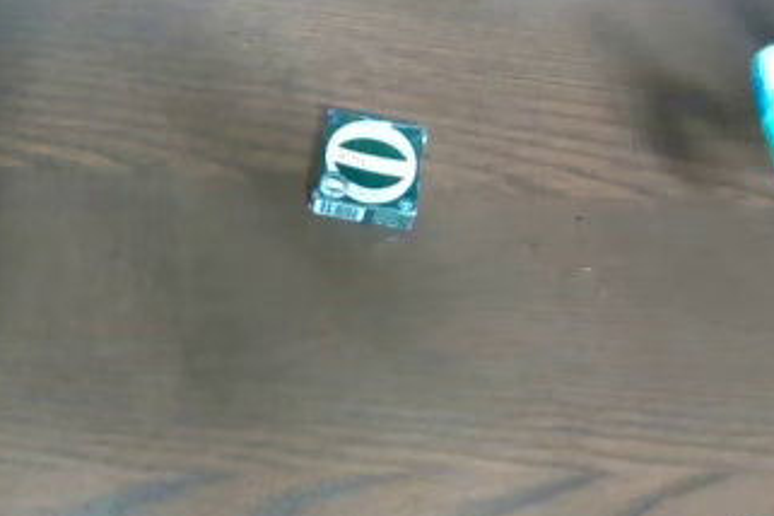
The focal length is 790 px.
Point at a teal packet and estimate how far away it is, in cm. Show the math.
Position in the image: (365, 194)
Opposite edges: (360, 223), (380, 119)
Size in the image = √((380 - 360)² + (223 - 119)²) = 106 px
True size ≈ 6.7 cm
Depth = focal length × true size / size in the image = 790 × 6.7 / 106 = 49.9 cm
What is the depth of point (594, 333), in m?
0.490
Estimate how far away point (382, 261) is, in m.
0.488
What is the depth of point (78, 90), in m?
0.501
